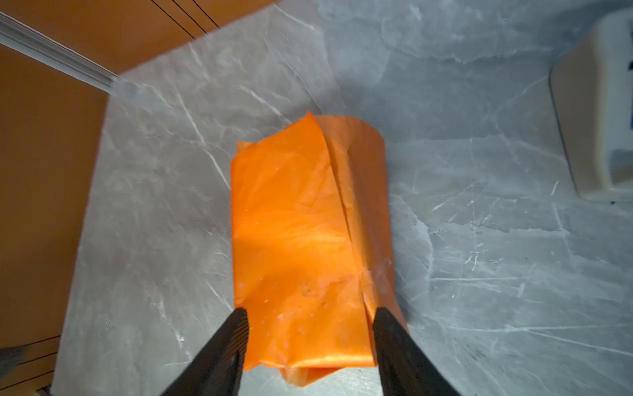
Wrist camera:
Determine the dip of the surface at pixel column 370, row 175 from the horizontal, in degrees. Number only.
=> 71
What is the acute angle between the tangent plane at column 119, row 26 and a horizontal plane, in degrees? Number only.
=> 89
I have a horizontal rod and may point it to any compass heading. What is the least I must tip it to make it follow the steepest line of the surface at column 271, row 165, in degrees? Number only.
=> 4
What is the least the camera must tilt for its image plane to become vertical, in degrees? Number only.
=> 64
